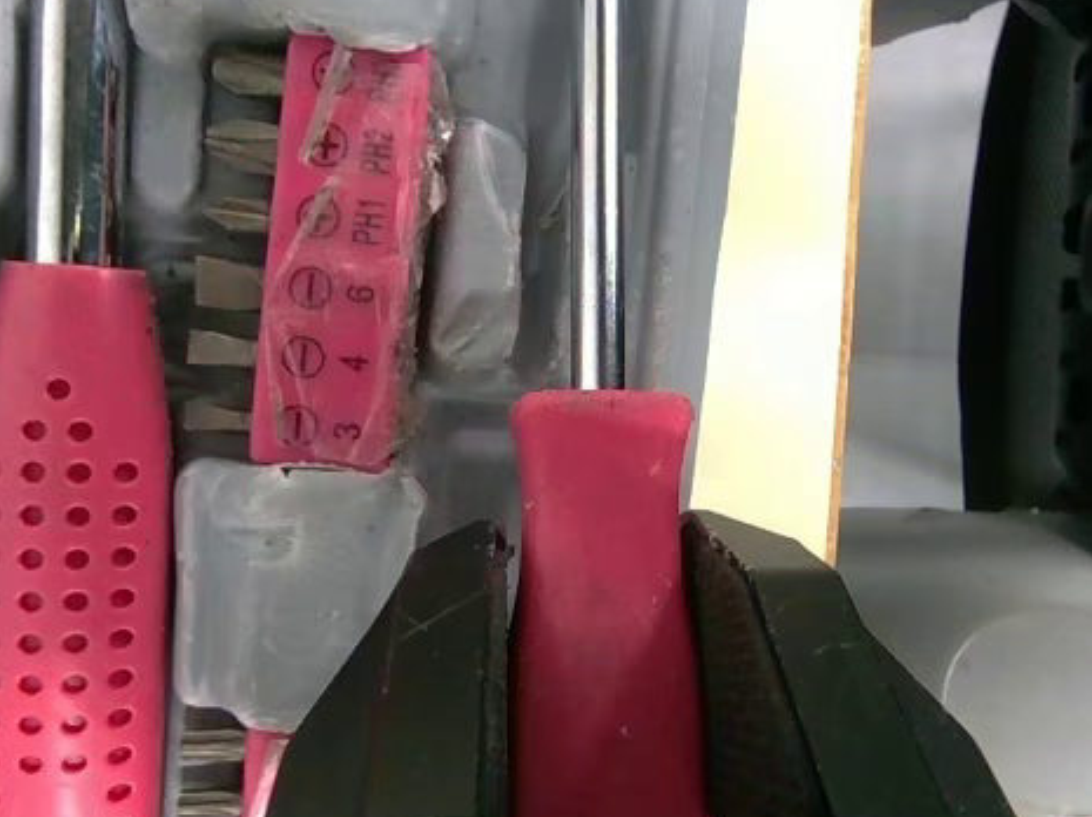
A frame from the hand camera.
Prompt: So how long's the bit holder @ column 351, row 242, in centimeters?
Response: Roughly 4.6 cm at its longest.

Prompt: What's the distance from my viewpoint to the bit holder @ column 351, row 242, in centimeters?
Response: Maybe 10.3 cm.

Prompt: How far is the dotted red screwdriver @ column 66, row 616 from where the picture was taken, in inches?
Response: Roughly 3.8 in.

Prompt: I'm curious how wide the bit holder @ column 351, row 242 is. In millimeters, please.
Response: The bit holder @ column 351, row 242: about 17 mm.

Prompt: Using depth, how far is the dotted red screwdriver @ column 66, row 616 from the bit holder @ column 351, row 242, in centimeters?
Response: Roughly 5.1 cm in a straight line.

